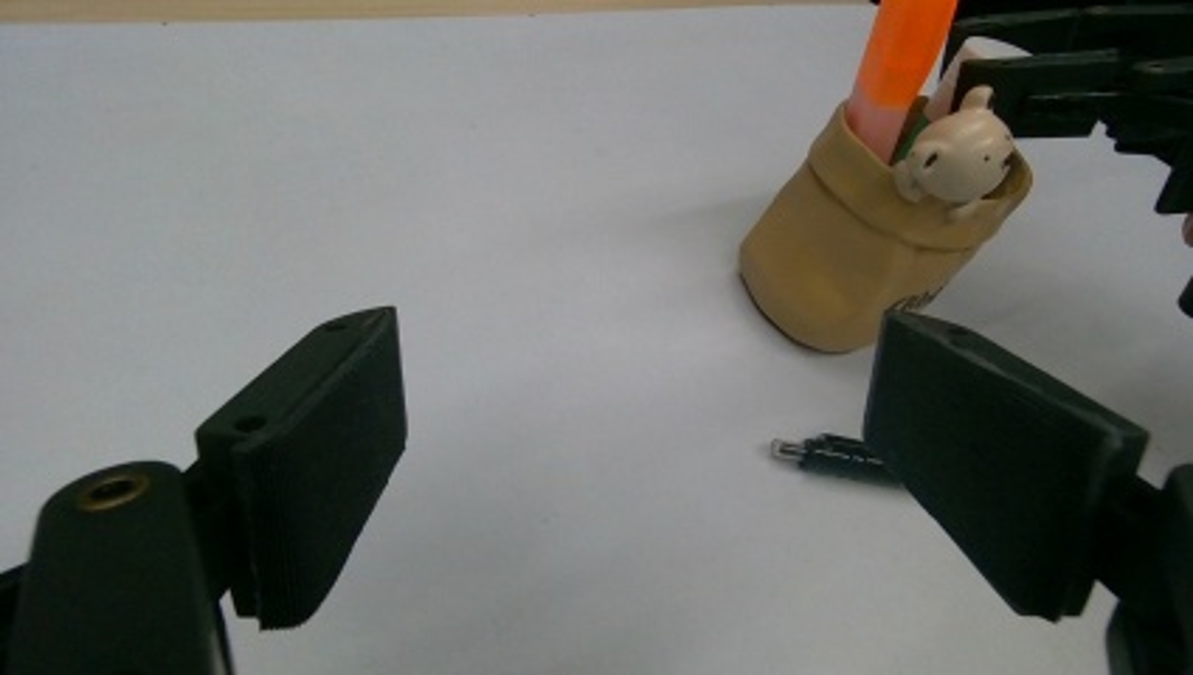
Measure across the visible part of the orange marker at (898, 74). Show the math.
Real size ≈ 2.0 cm
Opposite edges: (861, 62), (920, 81)
Size in pixels = √((920 − 861)² + (81 − 62)²) = 62 px
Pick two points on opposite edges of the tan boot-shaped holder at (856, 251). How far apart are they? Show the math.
Real size ≈ 6.8 cm
Opposite edges: (804, 162), (947, 281)
Size in pixels = √((947 − 804)² + (281 − 162)²) = 186 px
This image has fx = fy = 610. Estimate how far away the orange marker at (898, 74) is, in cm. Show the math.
Distance = focal length × real size ÷ size in pixels = 610 × 2.0 ÷ 62 = 19.7 cm
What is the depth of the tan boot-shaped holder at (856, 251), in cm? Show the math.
Distance = focal length × real size ÷ size in pixels = 610 × 6.8 ÷ 186 = 22.3 cm
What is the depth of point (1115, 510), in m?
0.066
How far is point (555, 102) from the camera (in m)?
0.327
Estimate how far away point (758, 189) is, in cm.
31.3
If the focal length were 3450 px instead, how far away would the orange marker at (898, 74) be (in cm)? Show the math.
Distance = focal length × real size ÷ size in pixels = 3450 × 2.0 ÷ 62 = 111.3 cm
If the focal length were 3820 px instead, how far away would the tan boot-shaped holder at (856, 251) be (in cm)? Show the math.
Distance = focal length × real size ÷ size in pixels = 3820 × 6.8 ÷ 186 = 139.7 cm
